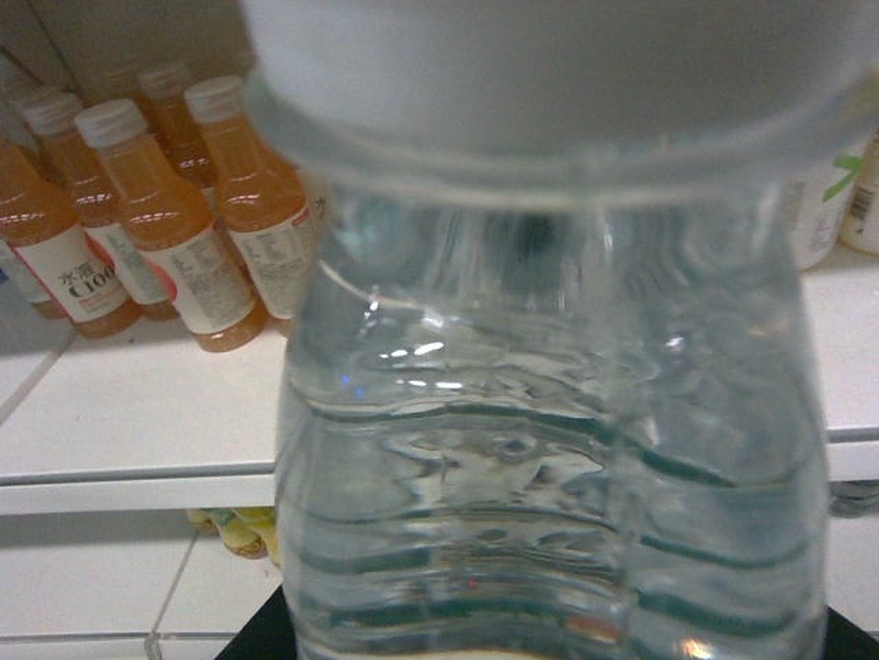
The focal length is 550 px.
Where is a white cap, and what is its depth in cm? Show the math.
Pixel: (111, 123)
Edge pixels: (81, 135), (139, 110)
Span in pixels = √((139 − 81)² + (135 − 110)²) = 63 px
Actual span ≈ 4.1 cm
Depth = focal length × actual span ÷ span in pixels = 550 × 4.1 ÷ 63 = 35.8 cm
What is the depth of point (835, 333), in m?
0.37
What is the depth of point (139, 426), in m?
0.42
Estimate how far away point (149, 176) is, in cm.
38.1
